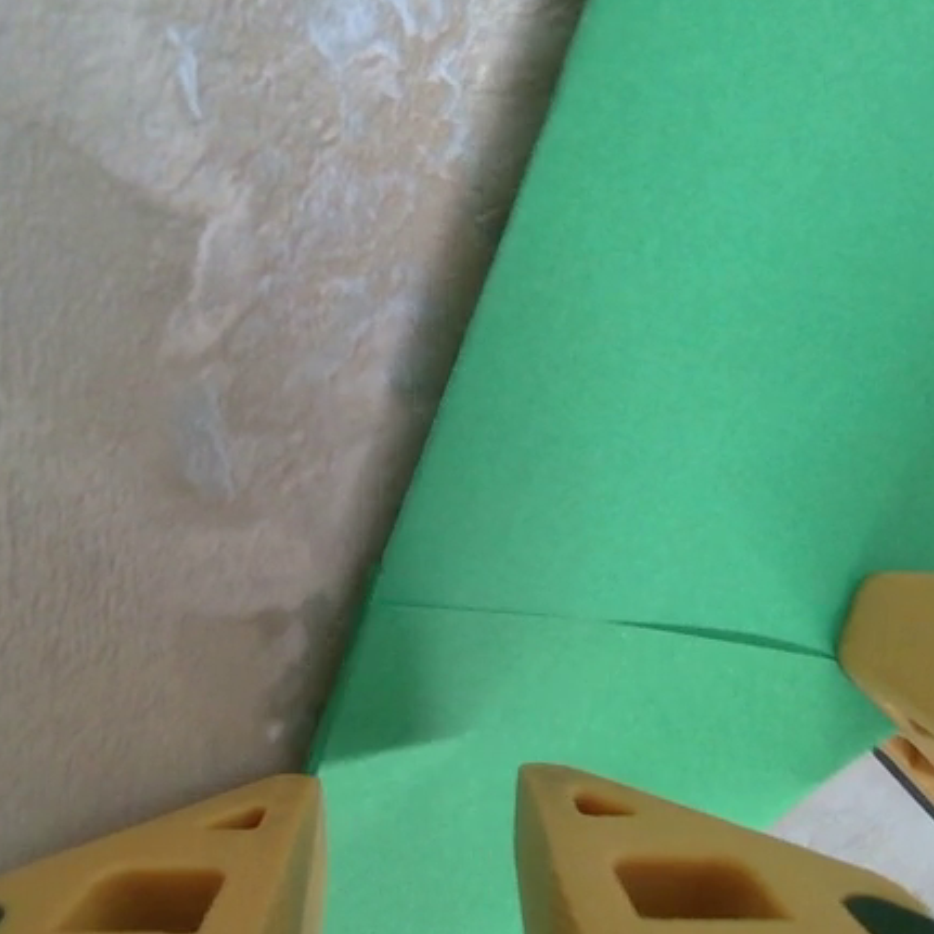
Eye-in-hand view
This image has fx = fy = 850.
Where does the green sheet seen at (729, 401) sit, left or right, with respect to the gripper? Measured against the claw, the green sheet seen at (729, 401) lies right.
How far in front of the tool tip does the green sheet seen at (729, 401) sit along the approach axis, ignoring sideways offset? Along the tool axis, the green sheet seen at (729, 401) sits beyond the tool tip by 38 mm.
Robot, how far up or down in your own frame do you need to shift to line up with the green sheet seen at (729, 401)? In the gripper's frame, the green sheet seen at (729, 401) sits relative to its pointing line, up or down, at 33 mm up.
